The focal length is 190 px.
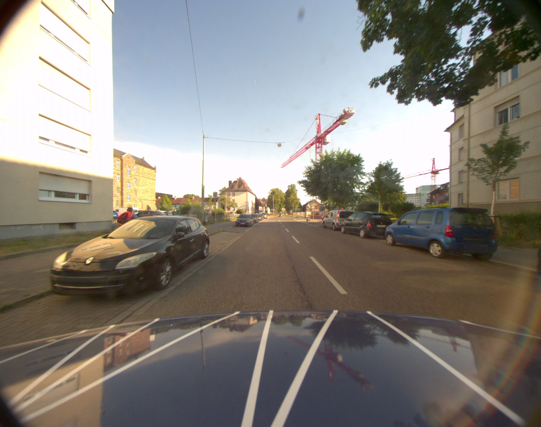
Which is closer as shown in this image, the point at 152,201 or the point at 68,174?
the point at 68,174

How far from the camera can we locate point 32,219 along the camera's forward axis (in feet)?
29.1

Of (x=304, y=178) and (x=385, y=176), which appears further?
(x=304, y=178)

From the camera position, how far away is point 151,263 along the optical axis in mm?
3579

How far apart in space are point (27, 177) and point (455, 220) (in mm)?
17161

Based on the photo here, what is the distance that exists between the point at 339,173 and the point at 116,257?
1069 inches

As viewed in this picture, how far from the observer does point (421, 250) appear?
6.65 meters

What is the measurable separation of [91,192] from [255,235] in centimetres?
1051

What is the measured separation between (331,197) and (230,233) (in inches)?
681

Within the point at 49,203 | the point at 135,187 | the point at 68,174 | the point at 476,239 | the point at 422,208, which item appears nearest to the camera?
the point at 476,239

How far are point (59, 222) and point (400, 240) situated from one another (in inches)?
648

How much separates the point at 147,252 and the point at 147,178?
75125mm

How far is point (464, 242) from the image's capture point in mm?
5671

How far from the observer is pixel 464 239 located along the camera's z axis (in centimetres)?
568

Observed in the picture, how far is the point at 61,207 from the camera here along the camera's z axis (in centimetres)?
999

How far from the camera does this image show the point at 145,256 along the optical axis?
3602 millimetres

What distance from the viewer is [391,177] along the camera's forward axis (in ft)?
53.9

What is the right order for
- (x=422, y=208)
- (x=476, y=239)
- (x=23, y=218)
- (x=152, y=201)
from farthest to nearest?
(x=422, y=208), (x=152, y=201), (x=23, y=218), (x=476, y=239)

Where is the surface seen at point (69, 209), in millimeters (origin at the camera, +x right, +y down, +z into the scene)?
(-11030, -310, 10352)

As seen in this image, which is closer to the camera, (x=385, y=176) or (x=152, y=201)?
(x=385, y=176)

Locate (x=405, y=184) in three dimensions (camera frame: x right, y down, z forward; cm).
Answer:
(1171, -271, 1665)

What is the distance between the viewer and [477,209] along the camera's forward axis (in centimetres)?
1670

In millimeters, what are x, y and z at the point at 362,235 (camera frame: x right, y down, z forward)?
(5246, 1130, 11029)
